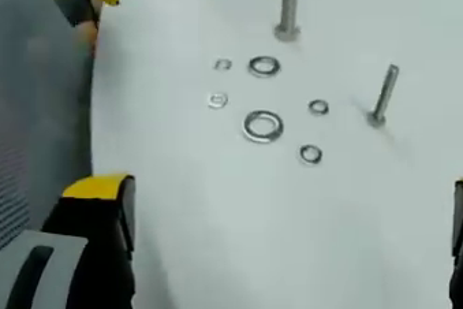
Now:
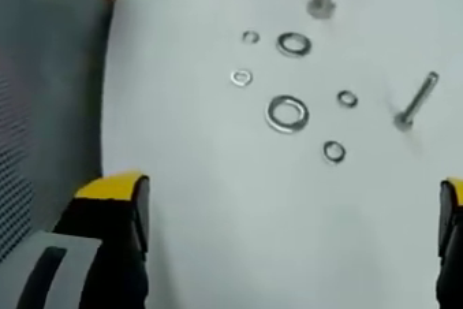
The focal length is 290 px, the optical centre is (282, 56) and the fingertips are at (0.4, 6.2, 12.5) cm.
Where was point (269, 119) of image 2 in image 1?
[246, 133]
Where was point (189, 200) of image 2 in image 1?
[178, 211]
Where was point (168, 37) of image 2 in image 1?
[148, 71]
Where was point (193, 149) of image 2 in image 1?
[177, 166]
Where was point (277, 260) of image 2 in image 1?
[266, 261]
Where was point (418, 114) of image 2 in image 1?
[387, 108]
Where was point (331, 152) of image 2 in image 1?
[307, 155]
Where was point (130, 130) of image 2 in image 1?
[118, 153]
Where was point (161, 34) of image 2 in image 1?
[142, 69]
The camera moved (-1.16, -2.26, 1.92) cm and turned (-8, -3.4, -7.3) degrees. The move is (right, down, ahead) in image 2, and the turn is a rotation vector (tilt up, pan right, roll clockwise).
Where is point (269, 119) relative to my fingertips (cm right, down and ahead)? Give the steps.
Same point in image 1: (246, 133)
Lens distortion: small
Without the rotation = (246, 133) rotated by (8, 3.4, 7.3) degrees = (257, 87)
Disparity in y = 87 − 119 = -32 px
Pixels from centre = 87 − 56 = 31 px
Depth = (focal length × move down − pixels from centre × move ahead) / disparity = (290 × (-2.26) − 31 × 1.92) / (-32) = (-655.4 − 59.52) / (-32) = -714.92 / (-32) = 22.3 cm
Right of the camera = (x − centre x) × depth / focal length = (269 − 282) × 22.3 / 290 = -1.0 cm
Down from the camera = (y − centre y) × depth / focal length = (119 − 56) × 22.3 / 290 = 4.8 cm
Offset = (right, down, depth) − fingertips = (-1.0, 4.8, 22.3) − (0.4, 6.2, 12.5) = (-1.4, -1.4, 9.8) cm
Between the fingers? no
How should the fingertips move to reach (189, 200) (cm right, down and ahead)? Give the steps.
Same point in image 1: (178, 211)
Lens distortion: large, but it mostly cancels out here
Without the rotation = (178, 211) rotated by (8, 3.4, 7.3) degrees = (188, 148)
Disparity in y = 148 − 200 = -52 px
Pixels from centre = 148 − 56 = 92 px
Depth = (focal length × move down − pixels from centre × move ahead) / disparity = (290 × (-2.26) − 92 × 1.92) / (-52) = (-655.4 − 176.64) / (-52) = -832.04 / (-52) = 16.0 cm
Right of the camera ≈ -5.9 cm
Down from the camera ≈ 9.0 cm
Offset = (right, down, depth) − fingertips = (-5.9, 9.0, 16.0) − (0.4, 6.2, 12.5) = (-6.3, 2.8, 3.5) cm
Between the fingers? no
